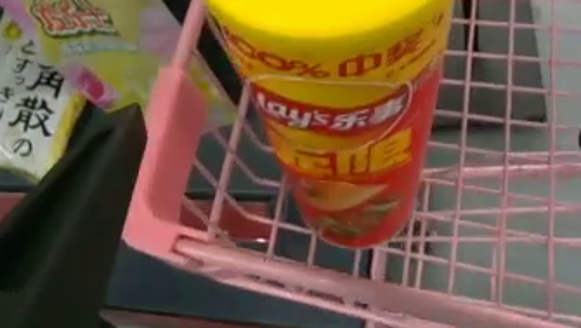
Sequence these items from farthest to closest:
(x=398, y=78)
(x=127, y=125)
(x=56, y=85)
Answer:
(x=56, y=85) → (x=398, y=78) → (x=127, y=125)

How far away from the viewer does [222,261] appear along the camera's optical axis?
0.682 ft

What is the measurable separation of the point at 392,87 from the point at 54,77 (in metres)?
0.46

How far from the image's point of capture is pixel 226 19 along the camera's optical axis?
135 mm

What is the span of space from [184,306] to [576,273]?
0.60m

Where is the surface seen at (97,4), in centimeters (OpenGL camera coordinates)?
(-12.7, 10.6, -38.1)

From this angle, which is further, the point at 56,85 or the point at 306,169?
the point at 56,85

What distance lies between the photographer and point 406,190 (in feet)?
0.83

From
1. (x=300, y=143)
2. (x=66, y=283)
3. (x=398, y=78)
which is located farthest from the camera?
(x=300, y=143)

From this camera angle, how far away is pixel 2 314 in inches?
2.93

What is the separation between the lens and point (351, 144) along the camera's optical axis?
0.19m

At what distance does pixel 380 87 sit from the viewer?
15.5 cm

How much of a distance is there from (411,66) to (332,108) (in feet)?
0.08

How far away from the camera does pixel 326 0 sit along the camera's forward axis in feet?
0.42

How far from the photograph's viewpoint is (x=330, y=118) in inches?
6.67

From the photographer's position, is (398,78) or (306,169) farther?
(306,169)

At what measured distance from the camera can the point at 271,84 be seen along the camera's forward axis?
15.8 centimetres

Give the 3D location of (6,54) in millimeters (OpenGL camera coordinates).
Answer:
(-277, 107, -566)

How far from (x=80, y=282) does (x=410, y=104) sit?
0.11 m

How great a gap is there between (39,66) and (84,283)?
515mm

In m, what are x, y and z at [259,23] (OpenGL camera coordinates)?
(-0.007, 0.032, -0.130)

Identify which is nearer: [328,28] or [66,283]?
[66,283]

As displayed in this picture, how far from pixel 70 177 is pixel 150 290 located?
0.85 meters
